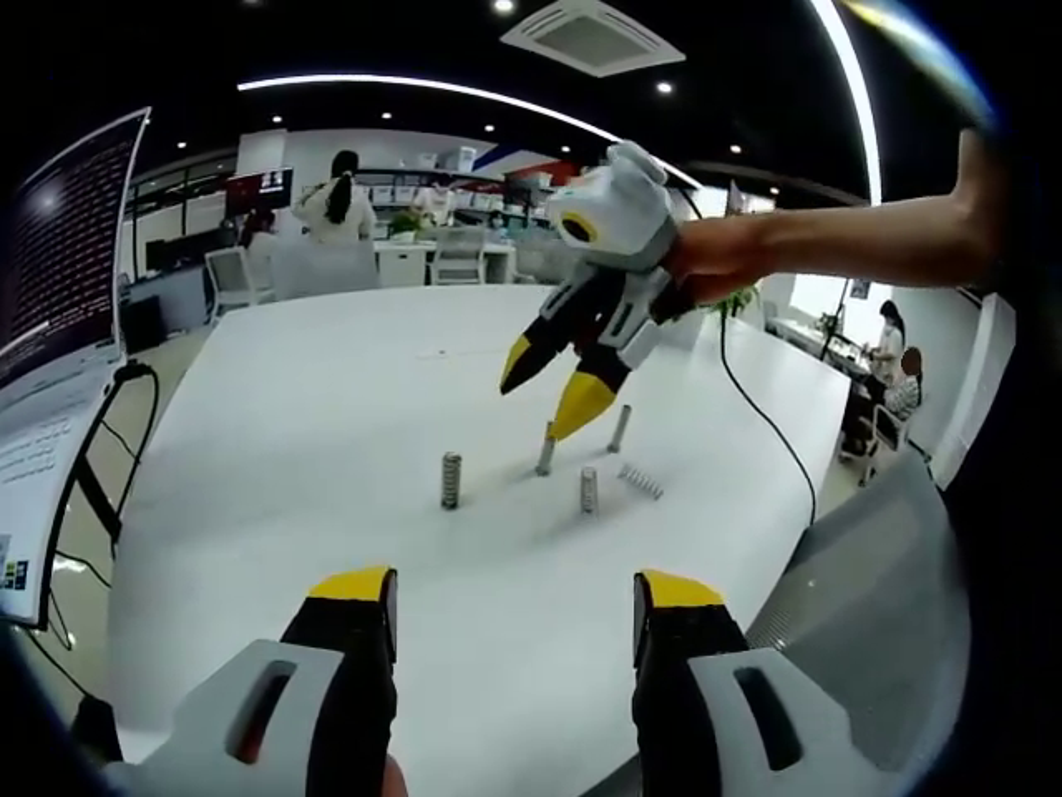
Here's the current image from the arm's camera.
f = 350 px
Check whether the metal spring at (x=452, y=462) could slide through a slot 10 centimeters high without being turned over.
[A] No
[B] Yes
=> B
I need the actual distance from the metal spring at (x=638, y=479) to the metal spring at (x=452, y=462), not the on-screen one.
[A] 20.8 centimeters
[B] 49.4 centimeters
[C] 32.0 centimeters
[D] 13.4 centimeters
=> A
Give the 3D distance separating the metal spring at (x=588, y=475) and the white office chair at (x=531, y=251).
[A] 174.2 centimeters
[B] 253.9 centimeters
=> B
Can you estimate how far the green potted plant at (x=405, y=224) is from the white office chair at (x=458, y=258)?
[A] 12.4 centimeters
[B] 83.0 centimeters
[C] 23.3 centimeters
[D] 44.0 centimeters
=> B
